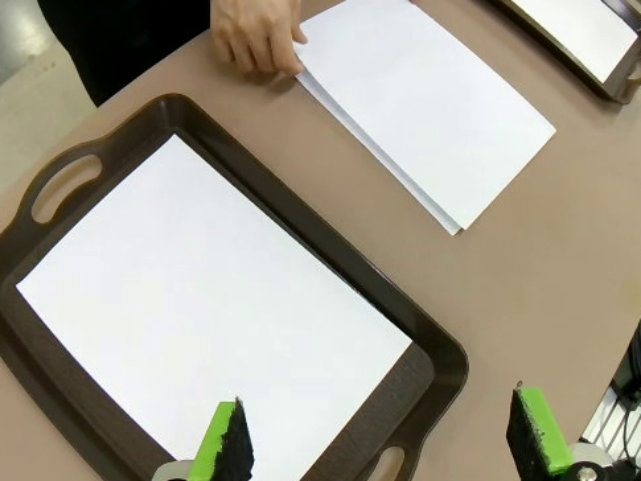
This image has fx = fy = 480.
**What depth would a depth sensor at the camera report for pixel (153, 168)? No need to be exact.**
430 millimetres

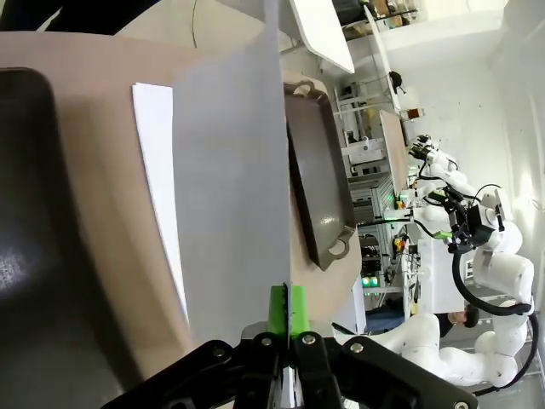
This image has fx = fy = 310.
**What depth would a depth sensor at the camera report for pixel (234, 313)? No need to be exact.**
179 millimetres

